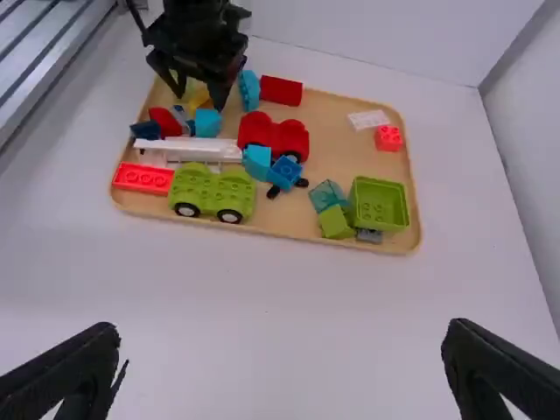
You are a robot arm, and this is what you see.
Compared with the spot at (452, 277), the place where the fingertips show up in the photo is lower.
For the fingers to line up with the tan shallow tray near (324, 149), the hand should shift 6 cm right.
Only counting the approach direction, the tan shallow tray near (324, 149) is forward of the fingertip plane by 41 cm.
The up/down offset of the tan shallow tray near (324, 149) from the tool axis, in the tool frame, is 6 cm down.
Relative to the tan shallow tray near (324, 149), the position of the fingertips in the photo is lower.
